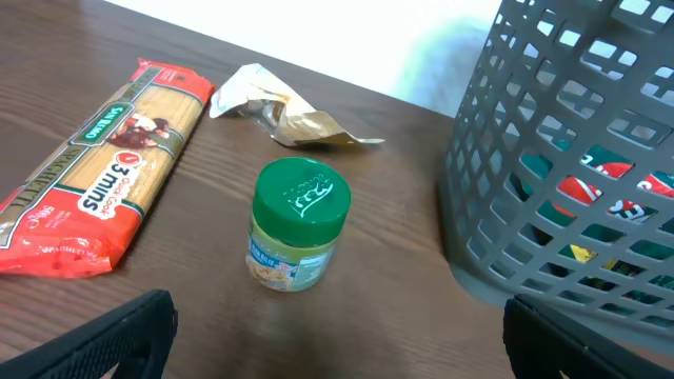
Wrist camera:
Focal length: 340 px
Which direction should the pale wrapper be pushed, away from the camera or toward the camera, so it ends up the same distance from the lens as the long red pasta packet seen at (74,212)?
Toward the camera

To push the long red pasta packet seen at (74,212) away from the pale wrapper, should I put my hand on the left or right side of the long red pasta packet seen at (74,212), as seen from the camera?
Right

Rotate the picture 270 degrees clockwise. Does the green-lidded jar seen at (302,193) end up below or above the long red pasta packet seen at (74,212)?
Above

